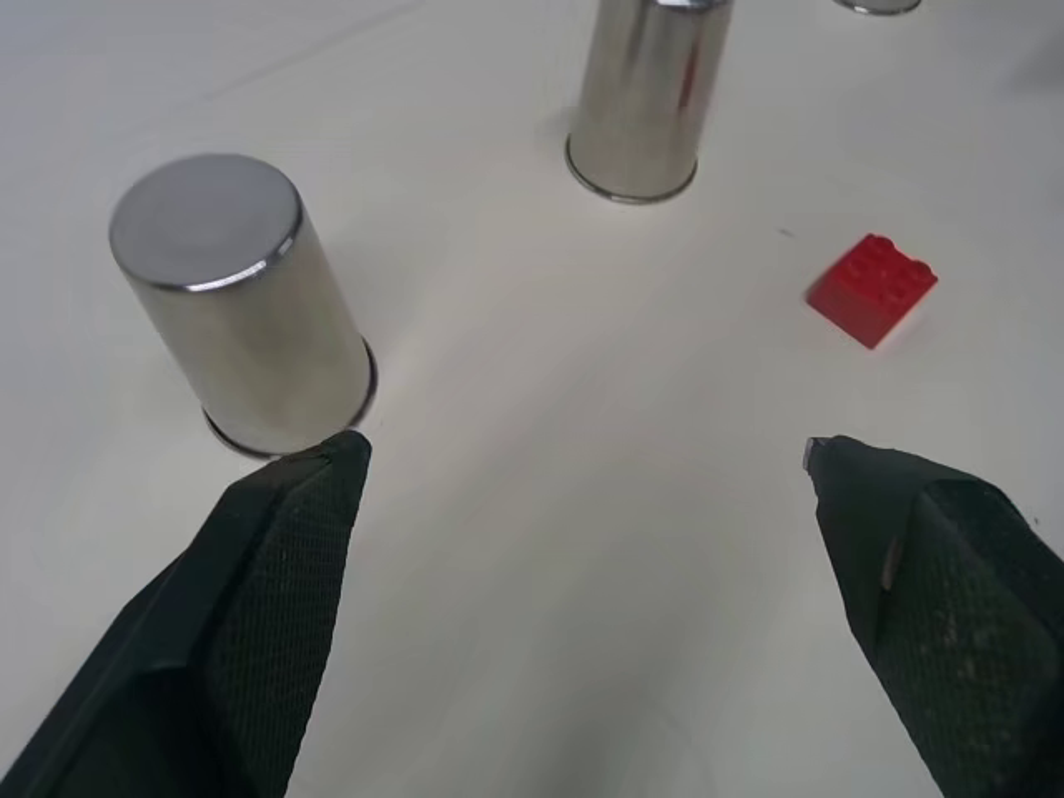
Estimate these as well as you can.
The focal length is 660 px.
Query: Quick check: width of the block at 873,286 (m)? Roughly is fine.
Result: It's about 0.04m across.
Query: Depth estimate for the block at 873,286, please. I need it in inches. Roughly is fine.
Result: Estimated at 9in.
